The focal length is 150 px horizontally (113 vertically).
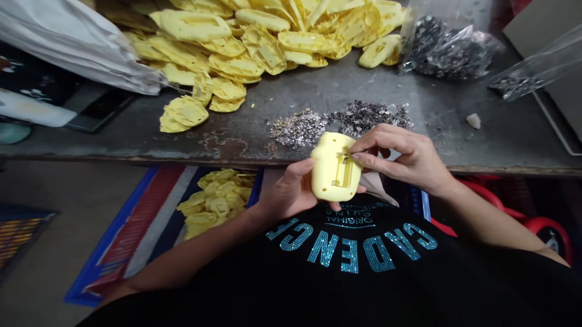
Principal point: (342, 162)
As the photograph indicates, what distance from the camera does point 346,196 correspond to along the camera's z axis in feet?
0.56

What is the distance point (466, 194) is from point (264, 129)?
0.40m

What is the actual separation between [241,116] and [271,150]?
149 millimetres

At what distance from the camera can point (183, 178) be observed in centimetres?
76.2

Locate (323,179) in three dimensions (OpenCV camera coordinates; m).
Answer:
(-0.021, 0.025, 0.164)

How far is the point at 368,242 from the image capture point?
0.519 feet

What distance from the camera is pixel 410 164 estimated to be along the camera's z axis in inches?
6.20

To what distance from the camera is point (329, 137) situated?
0.609 feet

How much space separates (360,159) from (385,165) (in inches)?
1.19

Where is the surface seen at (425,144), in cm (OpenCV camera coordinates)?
(8.3, -2.4, 14.6)

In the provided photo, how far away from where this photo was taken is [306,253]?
0.454ft

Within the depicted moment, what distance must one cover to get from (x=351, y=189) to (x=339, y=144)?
74 millimetres

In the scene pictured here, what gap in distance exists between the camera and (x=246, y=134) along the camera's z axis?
0.34m

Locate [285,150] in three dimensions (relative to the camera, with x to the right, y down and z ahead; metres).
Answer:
(-0.120, -0.034, 0.316)

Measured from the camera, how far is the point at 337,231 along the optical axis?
0.547ft

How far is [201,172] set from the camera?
2.665 ft
